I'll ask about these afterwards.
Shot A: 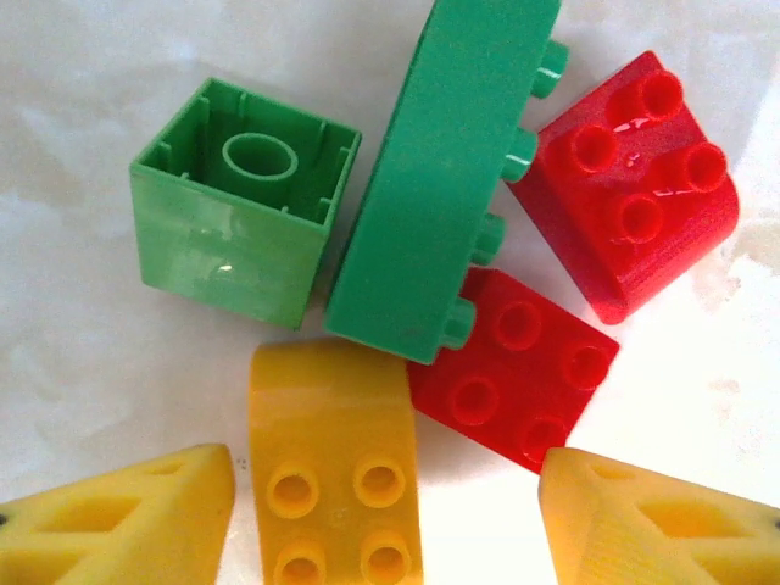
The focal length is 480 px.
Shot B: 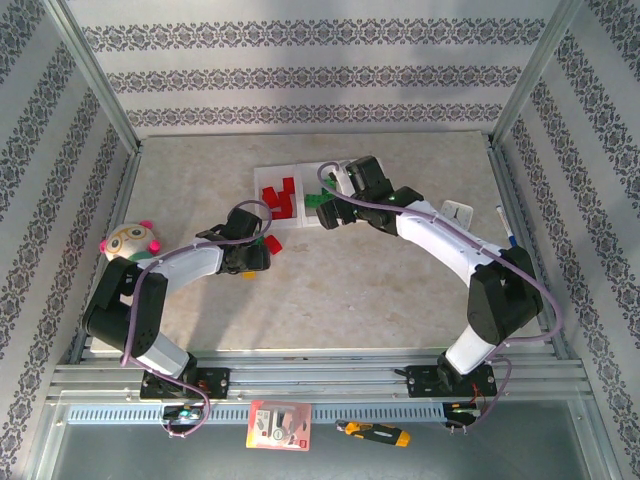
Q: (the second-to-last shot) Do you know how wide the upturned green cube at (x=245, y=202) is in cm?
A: ~3.1 cm.
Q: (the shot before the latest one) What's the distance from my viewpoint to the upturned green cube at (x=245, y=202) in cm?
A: ~7.3 cm.
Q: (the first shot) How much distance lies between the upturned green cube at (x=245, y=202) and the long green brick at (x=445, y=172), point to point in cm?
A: ~3.2 cm.
